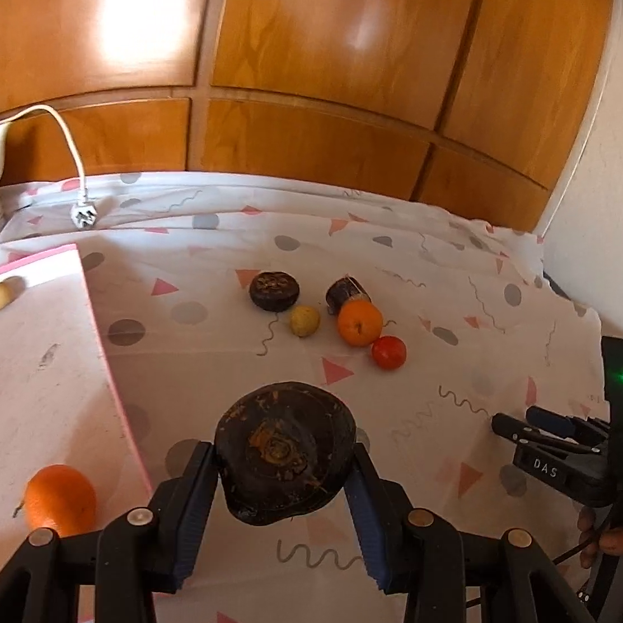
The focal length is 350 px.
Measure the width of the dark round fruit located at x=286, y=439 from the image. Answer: 4.2cm
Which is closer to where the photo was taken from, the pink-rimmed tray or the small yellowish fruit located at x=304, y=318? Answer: the pink-rimmed tray
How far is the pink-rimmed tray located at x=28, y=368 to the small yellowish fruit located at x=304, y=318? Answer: 22.3cm
